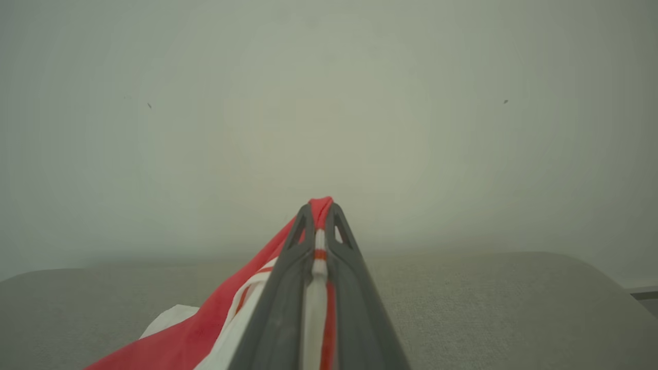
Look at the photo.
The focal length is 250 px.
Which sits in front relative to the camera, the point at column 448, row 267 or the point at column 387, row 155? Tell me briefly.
Should be the point at column 448, row 267.
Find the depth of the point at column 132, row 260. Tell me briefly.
I'd say 24.7 inches.
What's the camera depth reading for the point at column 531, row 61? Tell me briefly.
Somewhere near 13.6 inches.
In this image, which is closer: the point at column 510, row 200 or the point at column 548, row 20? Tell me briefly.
The point at column 548, row 20, it seems.
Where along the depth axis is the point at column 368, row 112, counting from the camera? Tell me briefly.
Roughly 15.8 inches from the viewpoint.
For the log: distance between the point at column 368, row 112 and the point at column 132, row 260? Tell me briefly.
approx 26.5 inches
